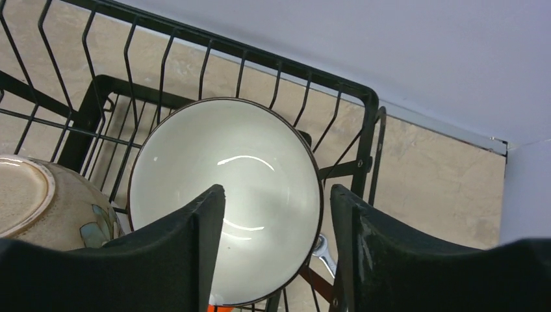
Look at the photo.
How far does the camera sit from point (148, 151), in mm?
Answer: 157 mm
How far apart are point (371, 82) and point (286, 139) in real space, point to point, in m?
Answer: 0.373 m
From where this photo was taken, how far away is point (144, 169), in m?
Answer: 0.159 m
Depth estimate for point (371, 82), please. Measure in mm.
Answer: 474 mm
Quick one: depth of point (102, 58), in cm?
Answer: 40.2 cm
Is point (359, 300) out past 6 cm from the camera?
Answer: Yes
